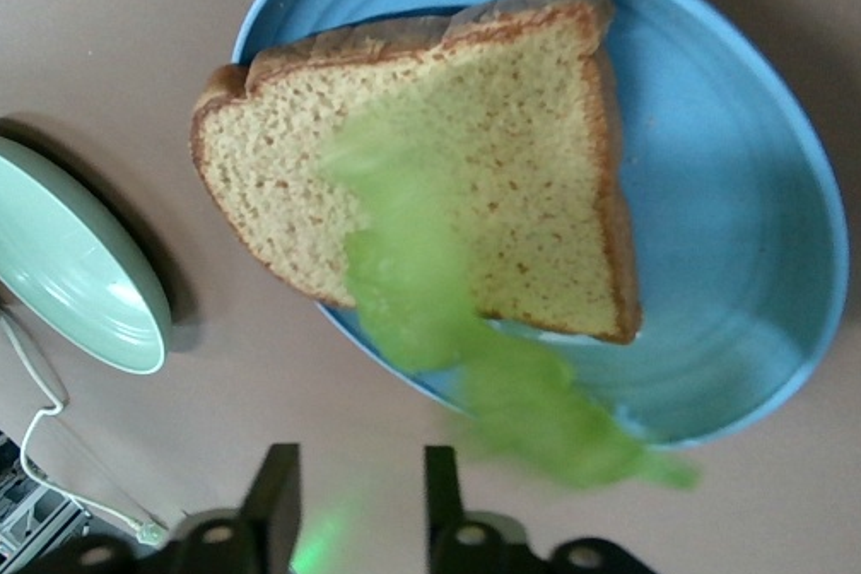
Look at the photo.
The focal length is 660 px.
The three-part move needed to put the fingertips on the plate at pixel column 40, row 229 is 0.240 m to the left, 0.037 m up and 0.298 m forward.
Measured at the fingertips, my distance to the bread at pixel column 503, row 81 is 0.107 m.
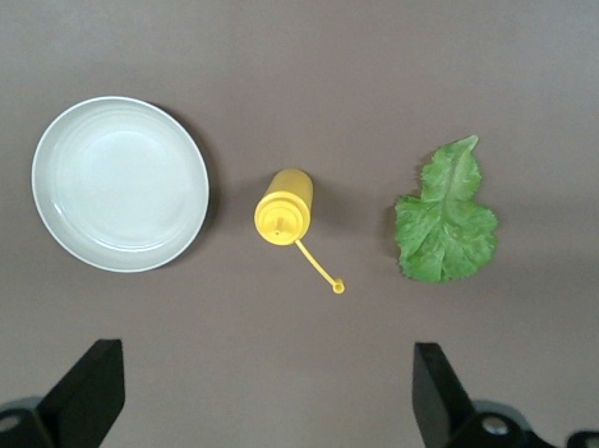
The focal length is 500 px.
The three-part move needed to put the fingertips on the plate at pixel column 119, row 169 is 0.197 m to the left, 0.020 m up and 0.402 m forward.
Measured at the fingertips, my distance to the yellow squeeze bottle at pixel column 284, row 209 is 0.249 m.
